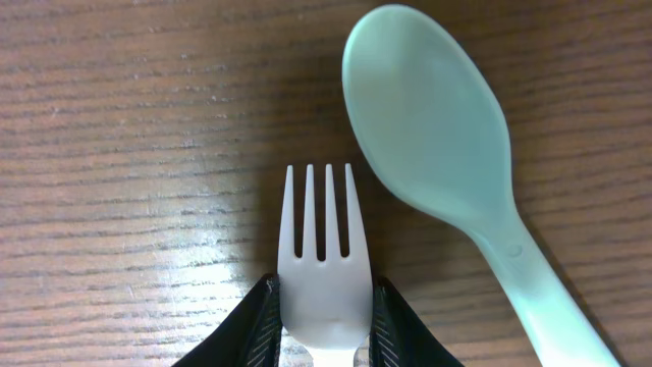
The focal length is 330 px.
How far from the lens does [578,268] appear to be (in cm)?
9.4

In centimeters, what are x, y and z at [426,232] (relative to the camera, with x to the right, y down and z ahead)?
(2.9, 1.4, 9.3)

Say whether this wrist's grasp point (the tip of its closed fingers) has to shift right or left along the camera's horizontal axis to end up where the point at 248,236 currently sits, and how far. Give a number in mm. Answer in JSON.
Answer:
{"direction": "left", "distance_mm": 21}

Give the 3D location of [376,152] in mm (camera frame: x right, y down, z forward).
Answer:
(13, -7, 83)

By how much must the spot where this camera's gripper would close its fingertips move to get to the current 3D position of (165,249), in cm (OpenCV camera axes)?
(-4.6, -1.5, 0.1)

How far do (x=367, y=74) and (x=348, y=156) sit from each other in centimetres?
2.1

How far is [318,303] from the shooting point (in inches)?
3.55

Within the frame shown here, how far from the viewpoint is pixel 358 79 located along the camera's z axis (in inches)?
3.13

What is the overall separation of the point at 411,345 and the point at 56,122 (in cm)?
10.3

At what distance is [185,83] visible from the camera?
0.279 feet

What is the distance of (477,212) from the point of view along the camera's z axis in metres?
0.087

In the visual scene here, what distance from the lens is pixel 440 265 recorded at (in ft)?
0.311

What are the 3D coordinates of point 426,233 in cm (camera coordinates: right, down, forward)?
(2.9, 1.5, 9.3)

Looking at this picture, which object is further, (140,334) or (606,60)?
(140,334)

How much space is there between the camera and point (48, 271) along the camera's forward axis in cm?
9.8

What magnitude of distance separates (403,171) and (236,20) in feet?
0.184

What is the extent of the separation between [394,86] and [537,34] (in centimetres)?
3.8

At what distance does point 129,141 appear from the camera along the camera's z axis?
0.291 feet

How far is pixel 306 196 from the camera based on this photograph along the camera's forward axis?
91 mm

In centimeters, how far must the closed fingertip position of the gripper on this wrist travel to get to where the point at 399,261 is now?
2.5

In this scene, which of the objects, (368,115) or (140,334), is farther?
(140,334)

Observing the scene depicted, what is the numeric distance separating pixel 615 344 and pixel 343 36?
0.395 feet

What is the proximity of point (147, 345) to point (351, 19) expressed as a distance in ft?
0.371
